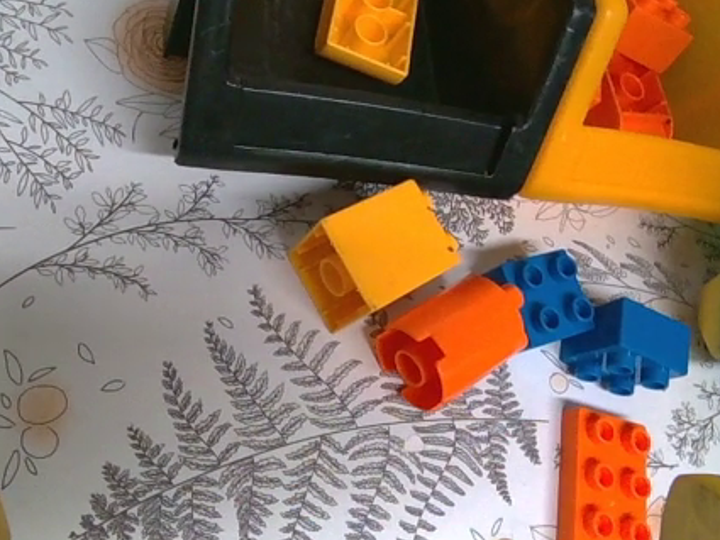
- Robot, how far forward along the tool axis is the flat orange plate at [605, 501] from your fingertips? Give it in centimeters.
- That'd be 10.2 cm.
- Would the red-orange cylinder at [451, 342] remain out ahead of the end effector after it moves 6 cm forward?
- Yes.
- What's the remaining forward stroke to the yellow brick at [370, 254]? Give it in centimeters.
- It's 11.2 cm.
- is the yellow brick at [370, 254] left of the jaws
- No.
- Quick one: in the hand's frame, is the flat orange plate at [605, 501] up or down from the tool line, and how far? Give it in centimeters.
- The TCP, moving up or down in the gripper's own frame to center on the flat orange plate at [605, 501], needs to go 10.2 cm down.
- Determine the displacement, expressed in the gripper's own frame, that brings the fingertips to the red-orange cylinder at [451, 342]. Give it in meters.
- Move 0.038 m right, 0.037 m down and 0.103 m forward.
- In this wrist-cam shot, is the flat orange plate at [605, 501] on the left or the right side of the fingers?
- My answer: right.
